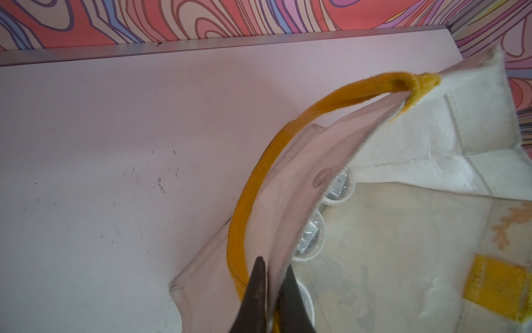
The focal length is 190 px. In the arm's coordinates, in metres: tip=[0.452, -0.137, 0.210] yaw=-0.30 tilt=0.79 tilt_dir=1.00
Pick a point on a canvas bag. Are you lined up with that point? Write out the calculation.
Canvas bag: at (458, 162)
Going straight down, the gripper lands at: (233, 238)
Error right in the picture ≈ 0.189 m
Error up in the picture ≈ 0.070 m
Picture right, in the arm's axes = (cos(yaw), sin(yaw)) = (cos(-0.30), sin(-0.30)) = (0.955, -0.296)
Picture up, in the arm's axes = (-sin(yaw), cos(yaw)) = (0.296, 0.955)
Move = error right × picture right + error up × picture up = 0.189 × (0.955, -0.296) + 0.070 × (0.296, 0.955) = (0.201, 0.011) m
New position = tip + move = (0.452, -0.137) + (0.201, 0.011) = (0.653, -0.126) m
Distance to move = √(0.201² + 0.011²) = 0.201 m
Lined up (within 0.02 m)? 0.201 ≥ 0.02, so no
